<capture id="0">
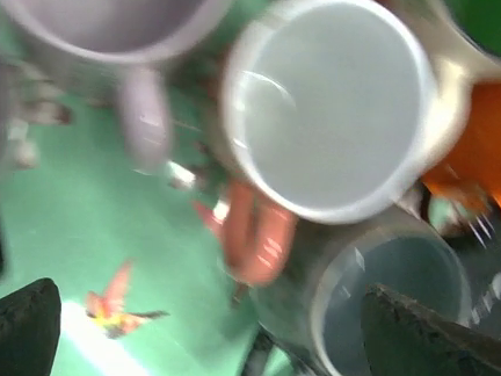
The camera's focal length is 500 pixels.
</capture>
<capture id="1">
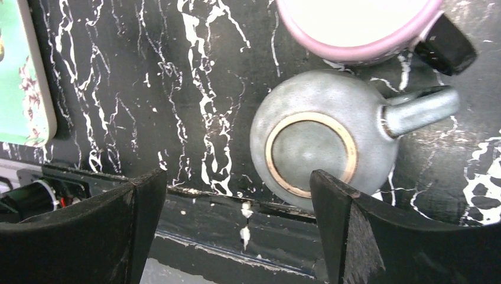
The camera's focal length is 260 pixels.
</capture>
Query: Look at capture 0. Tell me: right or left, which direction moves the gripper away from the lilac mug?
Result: Right.
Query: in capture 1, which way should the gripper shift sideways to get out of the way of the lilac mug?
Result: Left.
